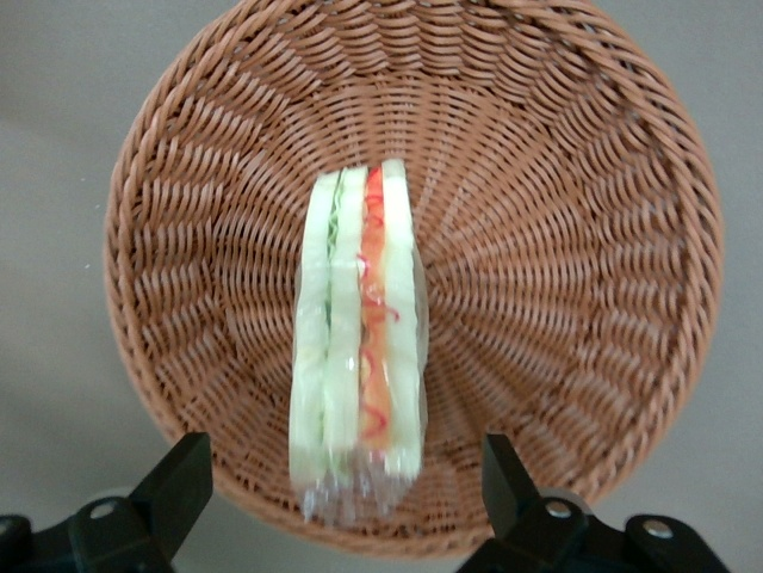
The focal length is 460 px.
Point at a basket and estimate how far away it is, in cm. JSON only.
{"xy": [565, 197], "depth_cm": 24.4}
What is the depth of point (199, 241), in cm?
26.0
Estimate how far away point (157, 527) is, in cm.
11.3
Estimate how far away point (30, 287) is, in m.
0.29
